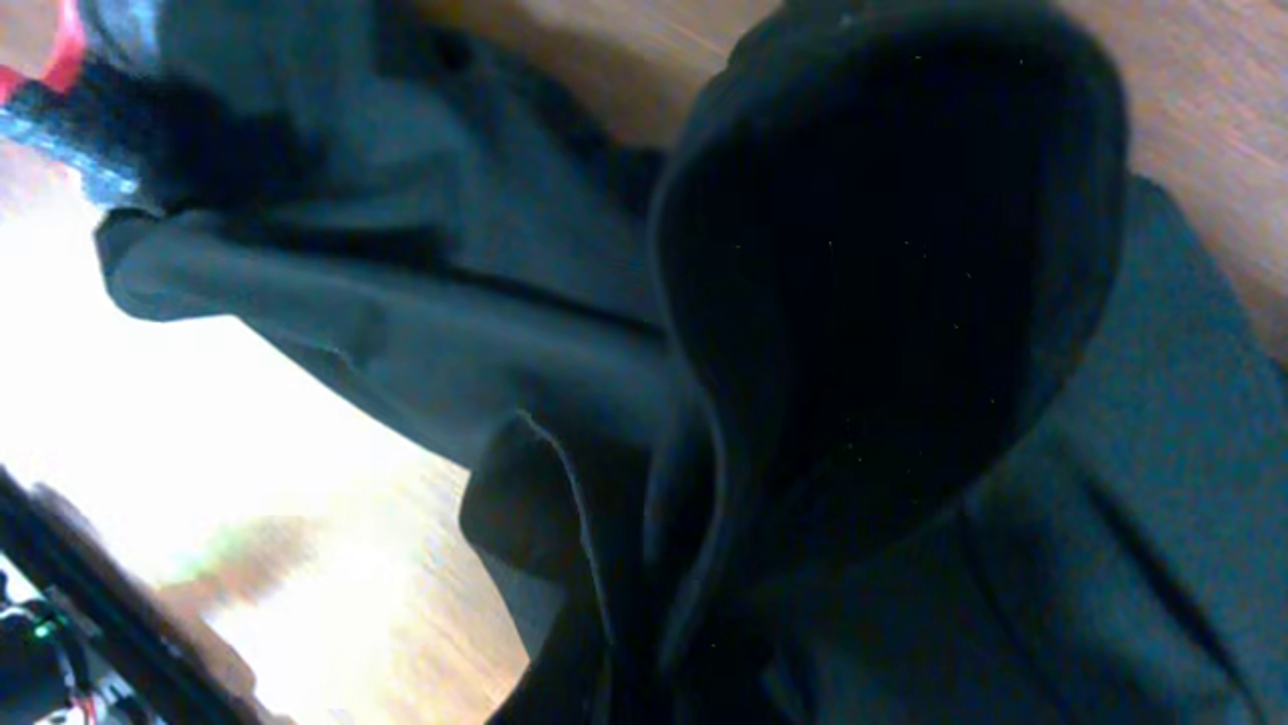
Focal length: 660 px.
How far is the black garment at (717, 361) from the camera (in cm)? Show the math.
Actual size ~ 31.3 cm
Opposite edges: (298, 361), (1266, 361)
Size in the image = 1266 - 298 = 968 px
Depth = focal length * actual size / size in the image = 660 * 31.3 / 968 = 21.3 cm
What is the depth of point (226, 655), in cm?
36.8
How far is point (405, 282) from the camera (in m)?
0.22
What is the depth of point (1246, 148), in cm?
15.6
